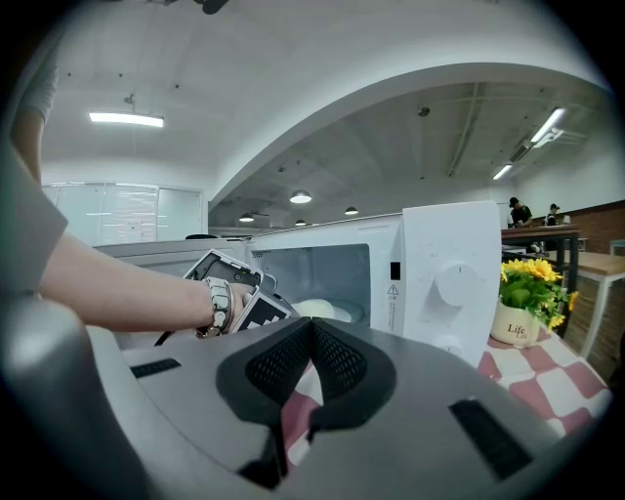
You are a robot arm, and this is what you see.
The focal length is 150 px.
Q1. Is the spot at column 401, row 273 in front of the microwave at column 449, row 274, as seen from the camera? Write 1 for yes and 0 for no.
A1. 0

Q2. Estimate depth: the spot at column 196, row 152. Round it.
A2. 8 feet.

Q3. From the camera, how far is the spot at column 279, row 221? Round it.
A3. 19 feet.

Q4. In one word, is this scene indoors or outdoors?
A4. Indoors

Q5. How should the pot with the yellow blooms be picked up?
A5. Grip the pot gently, keeping it upright.

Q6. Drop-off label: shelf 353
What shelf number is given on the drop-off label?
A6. Shelf 353

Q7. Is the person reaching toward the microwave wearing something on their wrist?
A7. Yes, there is a watch on their wrist.

